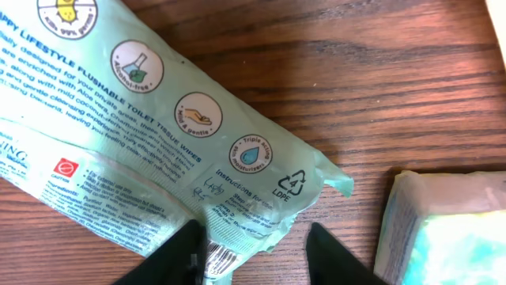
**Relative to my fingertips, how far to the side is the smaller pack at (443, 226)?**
right: 5.9 cm

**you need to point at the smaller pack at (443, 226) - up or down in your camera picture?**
up

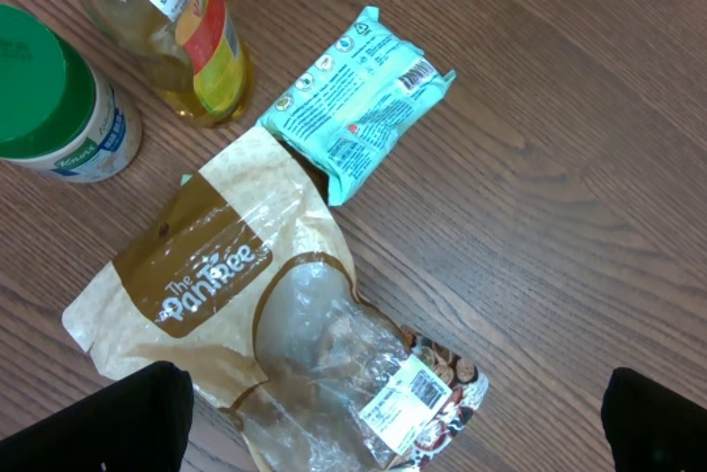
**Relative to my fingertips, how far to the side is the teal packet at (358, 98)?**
left: 2.1 cm

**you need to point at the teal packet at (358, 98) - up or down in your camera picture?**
up

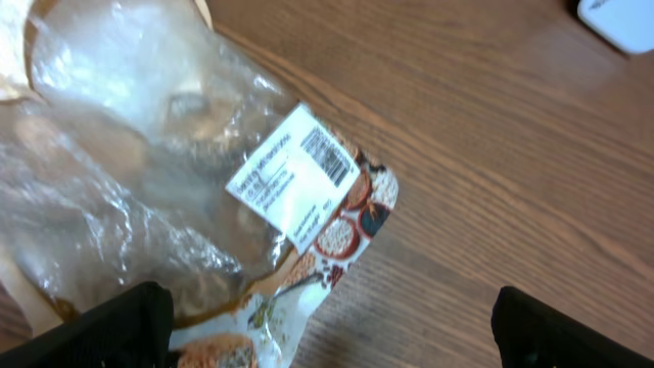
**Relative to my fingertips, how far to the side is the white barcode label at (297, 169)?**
left: 1.1 cm

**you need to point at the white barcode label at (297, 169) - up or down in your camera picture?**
up

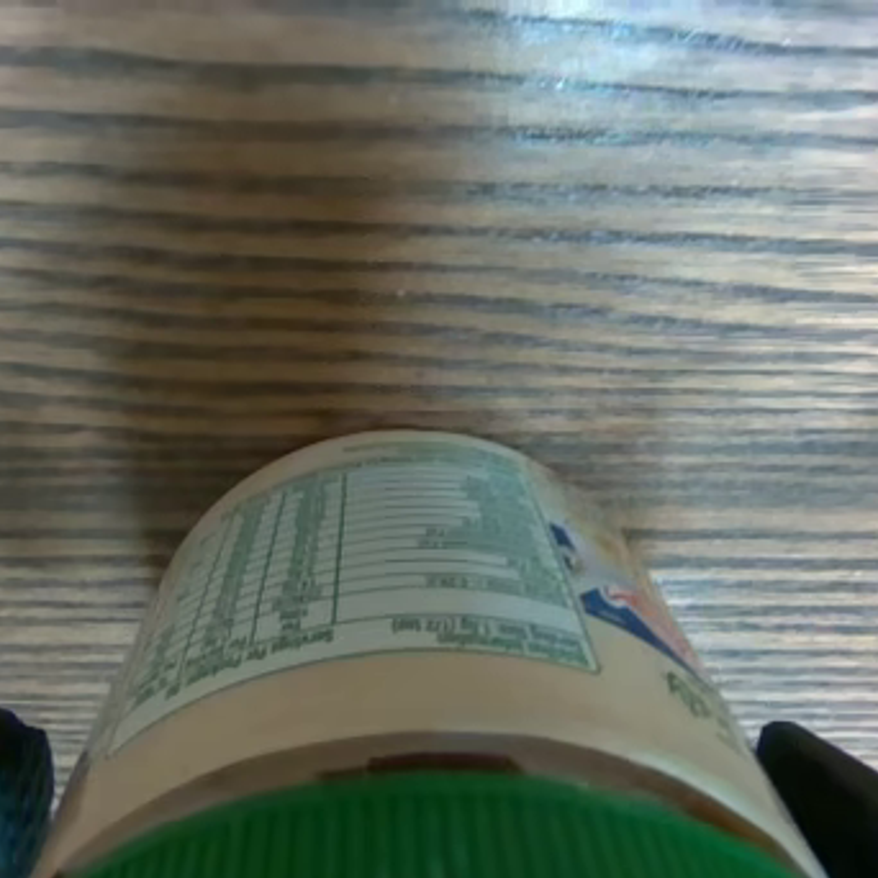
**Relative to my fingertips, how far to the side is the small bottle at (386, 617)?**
right: 0.1 cm

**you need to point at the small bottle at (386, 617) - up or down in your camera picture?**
up

